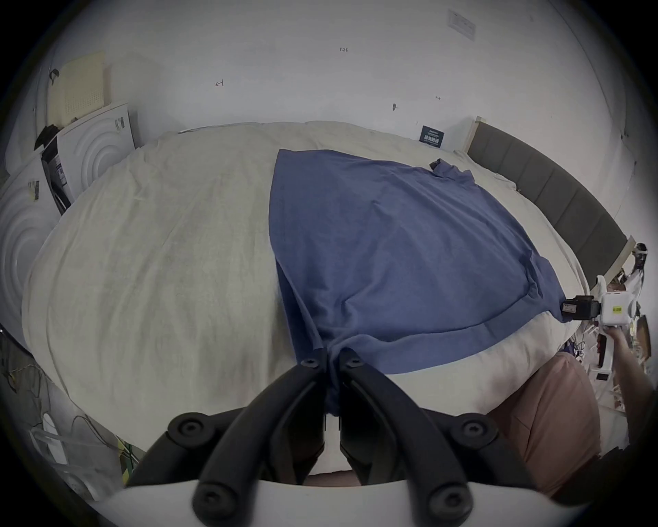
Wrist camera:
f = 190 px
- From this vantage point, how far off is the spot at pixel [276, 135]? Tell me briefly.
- Close to 0.556 m.
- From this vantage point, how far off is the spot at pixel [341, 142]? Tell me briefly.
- Close to 0.560 m.
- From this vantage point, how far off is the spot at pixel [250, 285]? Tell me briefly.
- Close to 0.187 m.
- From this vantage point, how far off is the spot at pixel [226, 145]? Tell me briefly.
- Close to 0.463 m.
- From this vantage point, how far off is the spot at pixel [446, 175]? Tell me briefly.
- Close to 0.466 m.
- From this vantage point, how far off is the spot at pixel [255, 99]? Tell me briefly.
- Close to 0.748 m.
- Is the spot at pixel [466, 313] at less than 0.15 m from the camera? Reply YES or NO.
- NO
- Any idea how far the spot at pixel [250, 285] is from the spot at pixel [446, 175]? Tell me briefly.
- Best guess: 0.577 m.
